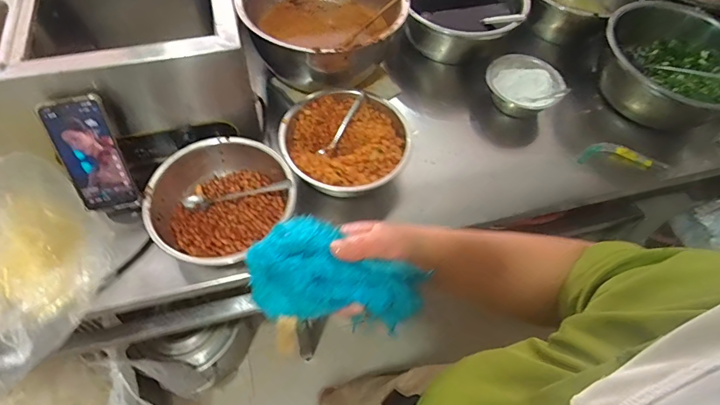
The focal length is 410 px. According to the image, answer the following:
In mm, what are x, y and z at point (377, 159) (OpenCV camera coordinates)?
(28, -69, 671)

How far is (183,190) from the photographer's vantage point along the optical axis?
68.7cm

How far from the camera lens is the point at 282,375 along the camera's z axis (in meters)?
1.288

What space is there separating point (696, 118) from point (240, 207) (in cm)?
82.6

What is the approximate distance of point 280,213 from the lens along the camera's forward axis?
25.55 inches

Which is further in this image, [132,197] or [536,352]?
[132,197]

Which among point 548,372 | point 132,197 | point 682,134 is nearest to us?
point 548,372

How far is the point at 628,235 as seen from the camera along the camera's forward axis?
1.221 meters

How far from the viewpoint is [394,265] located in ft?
1.172

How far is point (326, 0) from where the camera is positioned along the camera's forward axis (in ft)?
2.863

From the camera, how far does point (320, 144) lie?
74.2cm

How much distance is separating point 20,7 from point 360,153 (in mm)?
520

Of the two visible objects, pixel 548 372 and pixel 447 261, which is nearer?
pixel 548 372

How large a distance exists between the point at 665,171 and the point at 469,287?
23.61 inches

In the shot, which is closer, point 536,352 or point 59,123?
point 536,352

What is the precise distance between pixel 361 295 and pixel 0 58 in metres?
0.558

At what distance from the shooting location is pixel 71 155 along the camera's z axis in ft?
1.853

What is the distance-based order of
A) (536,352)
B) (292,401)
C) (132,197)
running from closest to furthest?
(536,352), (132,197), (292,401)

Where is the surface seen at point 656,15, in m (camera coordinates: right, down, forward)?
(0.574, -0.363, 0.812)

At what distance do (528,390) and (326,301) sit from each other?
160 millimetres

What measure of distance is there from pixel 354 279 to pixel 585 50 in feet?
2.858

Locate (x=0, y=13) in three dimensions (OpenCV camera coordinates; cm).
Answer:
(-49.9, -26.3, 56.2)

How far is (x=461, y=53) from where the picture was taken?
2.808 feet
